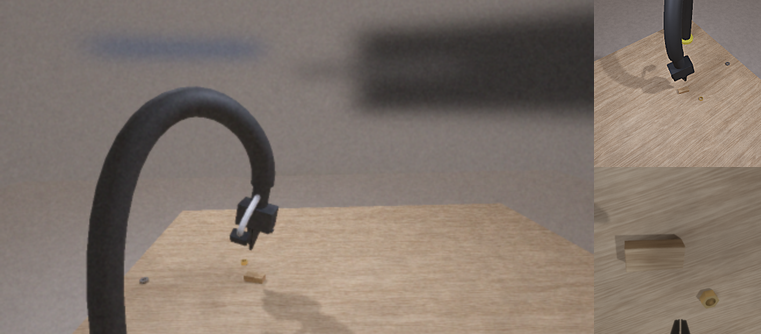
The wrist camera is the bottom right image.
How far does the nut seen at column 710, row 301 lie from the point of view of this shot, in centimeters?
Approximately 24.0 centimeters.

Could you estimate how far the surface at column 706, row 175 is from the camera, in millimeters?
Somewhere near 165 millimeters.

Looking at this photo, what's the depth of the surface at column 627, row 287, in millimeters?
Around 207 millimeters.

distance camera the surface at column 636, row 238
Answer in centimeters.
18.1 centimeters.

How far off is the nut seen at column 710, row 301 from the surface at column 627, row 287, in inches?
~4.0 inches

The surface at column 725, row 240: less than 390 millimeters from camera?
yes

